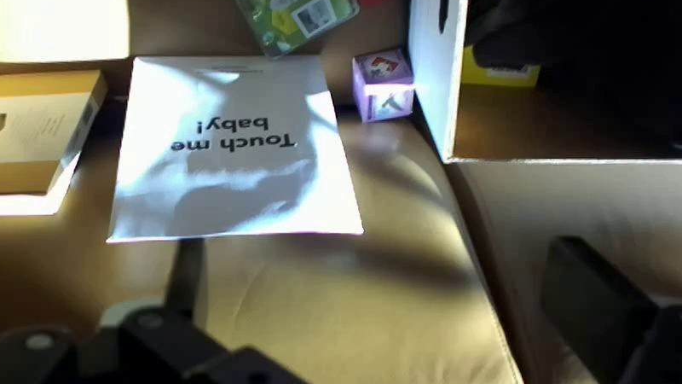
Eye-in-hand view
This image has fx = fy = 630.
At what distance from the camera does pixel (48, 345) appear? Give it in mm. 102 mm from the camera.
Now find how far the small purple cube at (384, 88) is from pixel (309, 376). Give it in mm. approx 397 mm
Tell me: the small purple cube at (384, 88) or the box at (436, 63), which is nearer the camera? Going with the box.
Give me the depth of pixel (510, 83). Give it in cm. It's about 74.8 cm away.
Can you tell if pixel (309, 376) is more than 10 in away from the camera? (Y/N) Y.
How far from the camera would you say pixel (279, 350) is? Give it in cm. It's about 51.7 cm away.
